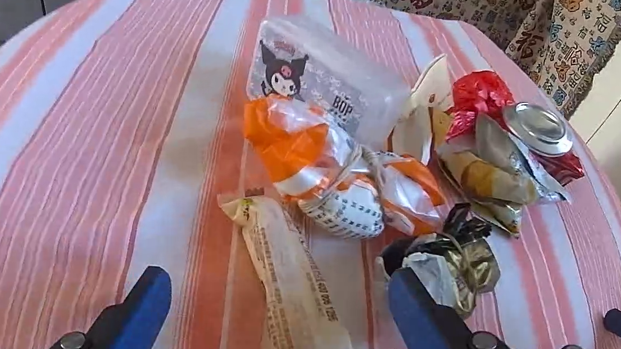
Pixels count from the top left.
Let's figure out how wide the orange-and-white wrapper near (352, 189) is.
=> Around 3.8 centimetres.
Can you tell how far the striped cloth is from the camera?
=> Around 16.3 centimetres.
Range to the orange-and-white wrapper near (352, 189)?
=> Around 14.4 centimetres.
